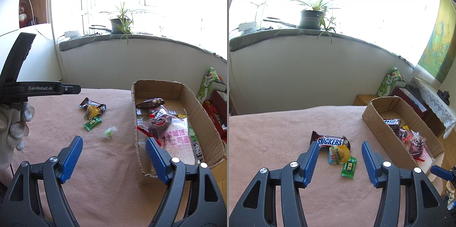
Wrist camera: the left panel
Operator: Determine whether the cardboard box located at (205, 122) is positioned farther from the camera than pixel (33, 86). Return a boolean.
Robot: true
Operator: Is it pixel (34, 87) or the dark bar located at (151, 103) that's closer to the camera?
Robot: pixel (34, 87)
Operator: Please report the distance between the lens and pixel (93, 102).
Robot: 30.0 centimetres
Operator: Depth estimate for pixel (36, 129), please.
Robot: 25.5 centimetres
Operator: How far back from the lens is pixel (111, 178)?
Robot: 16.4 centimetres
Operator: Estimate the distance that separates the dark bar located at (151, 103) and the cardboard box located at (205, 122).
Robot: 14.1 centimetres
